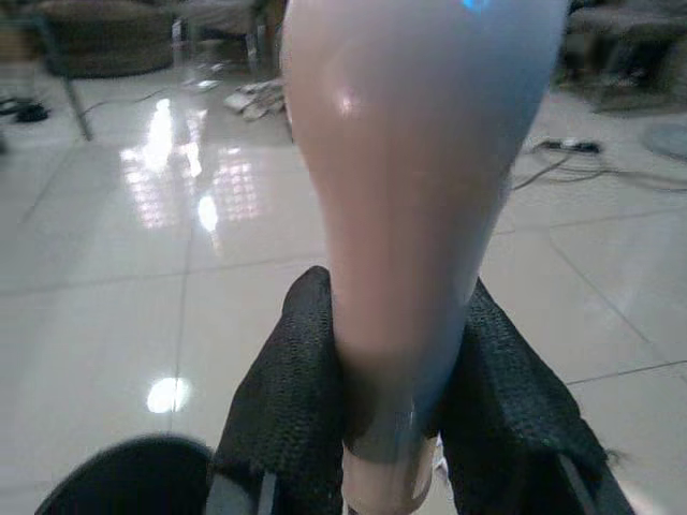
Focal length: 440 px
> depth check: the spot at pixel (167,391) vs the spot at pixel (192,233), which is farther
spot at pixel (192,233)
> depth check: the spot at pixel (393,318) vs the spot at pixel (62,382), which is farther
spot at pixel (62,382)
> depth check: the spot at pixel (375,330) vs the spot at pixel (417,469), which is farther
spot at pixel (417,469)
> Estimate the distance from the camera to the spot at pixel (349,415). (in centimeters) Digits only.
7.3
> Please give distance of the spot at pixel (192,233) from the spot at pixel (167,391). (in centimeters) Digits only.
51.6
